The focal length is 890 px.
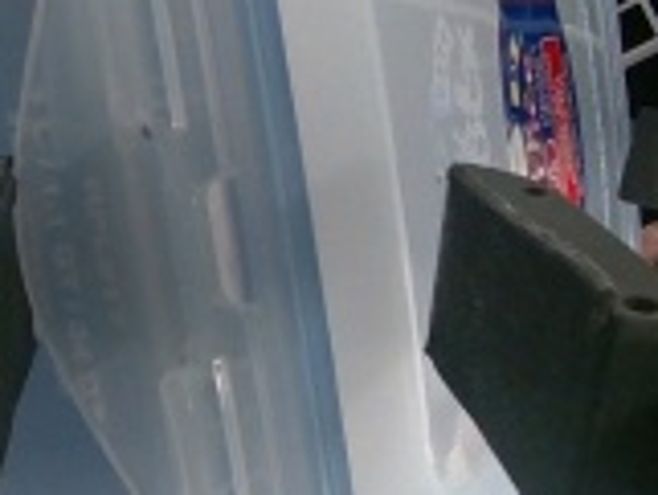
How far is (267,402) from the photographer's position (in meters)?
0.087

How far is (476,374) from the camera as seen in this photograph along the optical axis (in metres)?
0.098

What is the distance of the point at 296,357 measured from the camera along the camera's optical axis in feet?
0.288

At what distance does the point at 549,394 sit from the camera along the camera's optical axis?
85 mm

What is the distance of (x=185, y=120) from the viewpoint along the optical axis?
8.2 centimetres

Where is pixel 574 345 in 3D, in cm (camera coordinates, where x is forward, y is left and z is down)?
(8.1, -2.1, 0.8)

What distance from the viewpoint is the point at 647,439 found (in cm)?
7.9

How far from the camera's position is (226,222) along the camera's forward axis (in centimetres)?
8.3

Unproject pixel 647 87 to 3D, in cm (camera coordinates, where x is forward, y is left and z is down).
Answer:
(44.1, -14.4, -7.4)

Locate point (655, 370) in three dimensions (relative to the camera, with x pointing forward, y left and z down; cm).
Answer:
(7.6, -2.6, 1.0)

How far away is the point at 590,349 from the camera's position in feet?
0.258

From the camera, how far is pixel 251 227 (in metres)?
0.084
